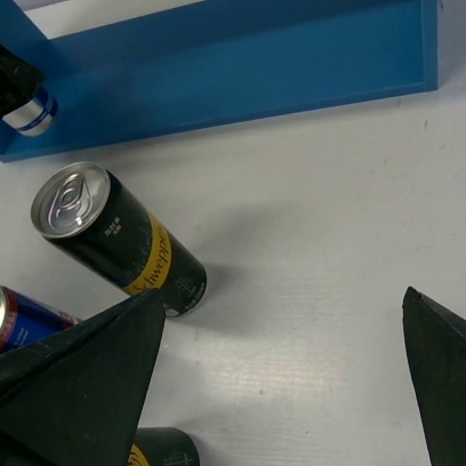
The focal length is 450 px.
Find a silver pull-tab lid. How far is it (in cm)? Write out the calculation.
Pixel: (67, 203)
Opposite edges: (40, 232), (103, 169)
Apparent size = √((103 - 40)² + (232 - 169)²) = 89 px
True size ≈ 5.2 cm
Depth = focal length × true size / apparent size = 450 × 5.2 / 89 = 26.3 cm
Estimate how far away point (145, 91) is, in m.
0.507
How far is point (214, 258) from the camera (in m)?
0.396
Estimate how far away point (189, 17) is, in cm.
54.5
